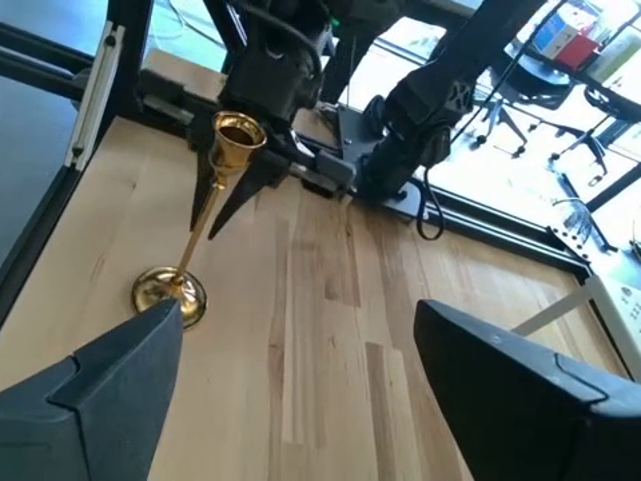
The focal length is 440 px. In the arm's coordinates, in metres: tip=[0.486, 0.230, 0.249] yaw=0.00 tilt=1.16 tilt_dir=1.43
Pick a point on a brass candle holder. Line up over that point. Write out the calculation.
Brass candle holder: at (167, 282)
Spot straight below the gripper: below the image
Offset right in the image ≈ -0.030 m
Offset up in the image ≈ 0.186 m
Image right, in the arm's axes = (cos(yaw), sin(yaw)) = (cos(0.00), sin(0.00)) = (1.000, 0.000)
Image up, in the arm's axes = (-sin(yaw), cos(yaw)) = (0.000, 1.000)
Move = offset right · image right + offset up · image up = -0.030 · (1.000, 0.000) + 0.186 · (0.000, 1.000) = (-0.030, 0.186) m
Target = tip + move = (0.486, 0.230) + (-0.030, 0.186) = (0.456, 0.416) m
Distance to move = √((-0.030)² + 0.186²) = 0.188 m
Lined up before the move (within 0.02 m)? 0.188 ≥ 0.02, so no
